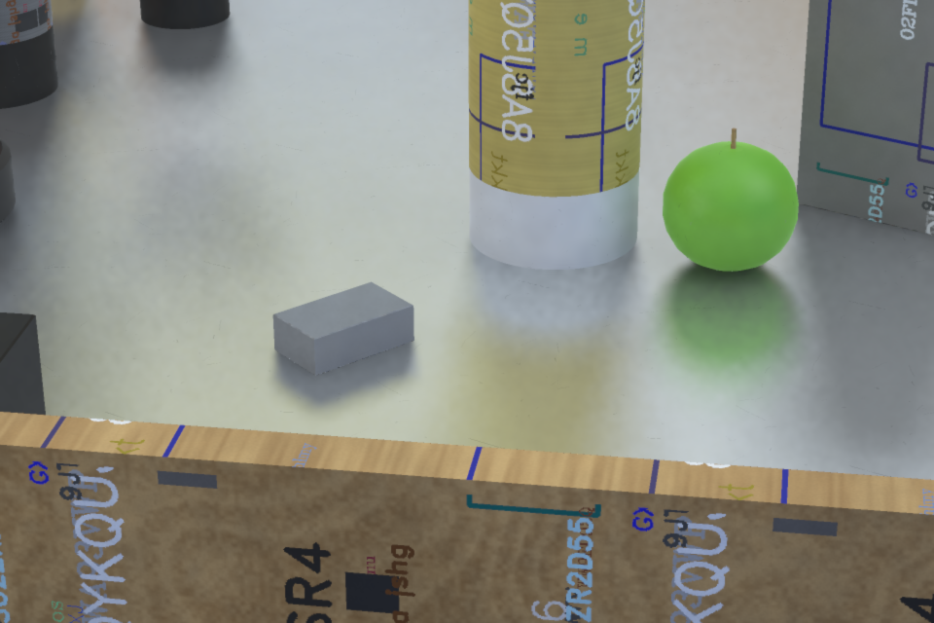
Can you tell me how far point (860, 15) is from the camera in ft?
3.641

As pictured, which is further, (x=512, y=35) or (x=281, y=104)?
(x=281, y=104)

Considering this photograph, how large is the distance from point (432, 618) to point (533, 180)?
448 millimetres

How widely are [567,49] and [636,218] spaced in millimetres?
116

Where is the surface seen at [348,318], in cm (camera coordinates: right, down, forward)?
(-5.5, 0.3, 100.4)

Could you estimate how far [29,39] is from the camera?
1303 millimetres

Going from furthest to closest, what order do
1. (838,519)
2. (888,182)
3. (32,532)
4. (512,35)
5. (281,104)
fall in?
(281,104) > (888,182) > (512,35) > (32,532) > (838,519)

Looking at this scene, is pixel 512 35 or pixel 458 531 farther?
pixel 512 35

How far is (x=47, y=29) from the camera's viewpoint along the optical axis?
1.316 meters

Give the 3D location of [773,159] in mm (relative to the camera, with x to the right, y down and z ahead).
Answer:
(152, -76, 1077)

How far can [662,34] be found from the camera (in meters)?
1.429

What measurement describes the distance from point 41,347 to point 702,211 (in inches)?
12.80

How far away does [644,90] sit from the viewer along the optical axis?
4.377ft

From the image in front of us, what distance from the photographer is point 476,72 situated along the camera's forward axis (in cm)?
107.9

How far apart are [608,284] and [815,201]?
0.494ft

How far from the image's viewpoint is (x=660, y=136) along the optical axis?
126.3cm

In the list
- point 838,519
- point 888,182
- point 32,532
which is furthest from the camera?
point 888,182

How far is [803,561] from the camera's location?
0.632 m

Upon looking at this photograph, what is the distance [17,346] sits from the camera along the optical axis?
0.846 m

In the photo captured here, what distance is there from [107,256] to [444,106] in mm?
276

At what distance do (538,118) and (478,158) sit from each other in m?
0.048

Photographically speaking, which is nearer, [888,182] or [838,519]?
[838,519]

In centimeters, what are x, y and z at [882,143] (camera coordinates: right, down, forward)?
(21.7, -8.7, 113.0)
